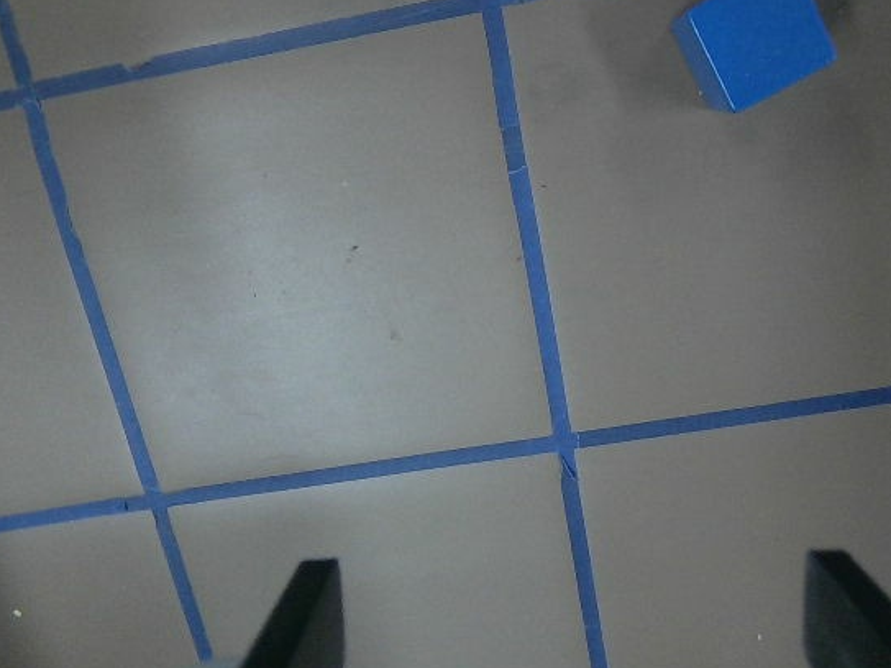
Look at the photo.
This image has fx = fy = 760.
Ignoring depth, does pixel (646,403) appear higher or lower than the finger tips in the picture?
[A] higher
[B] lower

A

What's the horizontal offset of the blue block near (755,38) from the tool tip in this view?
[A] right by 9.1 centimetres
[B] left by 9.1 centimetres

A

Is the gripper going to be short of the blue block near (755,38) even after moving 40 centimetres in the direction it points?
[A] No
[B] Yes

A

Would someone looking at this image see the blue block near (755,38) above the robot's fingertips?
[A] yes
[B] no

A

